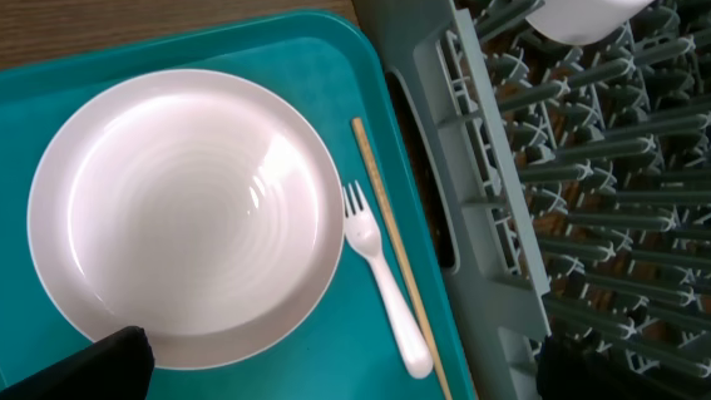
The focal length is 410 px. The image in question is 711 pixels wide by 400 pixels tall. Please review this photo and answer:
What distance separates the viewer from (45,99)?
9.56 inches

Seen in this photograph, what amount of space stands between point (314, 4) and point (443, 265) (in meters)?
0.211

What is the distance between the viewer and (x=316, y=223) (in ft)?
0.925

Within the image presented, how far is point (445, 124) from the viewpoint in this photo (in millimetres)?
253

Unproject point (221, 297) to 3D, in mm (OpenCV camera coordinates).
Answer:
(-89, 65, 267)

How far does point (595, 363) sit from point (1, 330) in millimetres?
309

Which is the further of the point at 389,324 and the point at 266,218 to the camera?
the point at 389,324

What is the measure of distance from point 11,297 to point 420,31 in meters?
0.292

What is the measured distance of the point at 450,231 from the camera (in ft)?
0.928

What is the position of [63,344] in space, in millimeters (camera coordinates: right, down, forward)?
(-183, 90, 246)

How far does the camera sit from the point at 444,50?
24.0 cm

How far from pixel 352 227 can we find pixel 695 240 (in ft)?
0.973

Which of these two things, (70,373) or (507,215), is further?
(507,215)

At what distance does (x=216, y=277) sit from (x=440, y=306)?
6.39 inches

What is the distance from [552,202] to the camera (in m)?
0.308

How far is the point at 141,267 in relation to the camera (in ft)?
0.832

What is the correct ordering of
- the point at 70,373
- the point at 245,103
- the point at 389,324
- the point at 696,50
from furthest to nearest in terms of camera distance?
1. the point at 696,50
2. the point at 389,324
3. the point at 245,103
4. the point at 70,373

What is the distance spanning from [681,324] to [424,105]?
306 millimetres

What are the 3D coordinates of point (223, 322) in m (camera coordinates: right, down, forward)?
(-0.088, 0.082, 0.267)

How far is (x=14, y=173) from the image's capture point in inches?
9.39

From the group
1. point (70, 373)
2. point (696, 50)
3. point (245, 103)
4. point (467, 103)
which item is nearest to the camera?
point (70, 373)

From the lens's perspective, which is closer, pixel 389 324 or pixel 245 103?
pixel 245 103

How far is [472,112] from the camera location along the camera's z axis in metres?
0.224
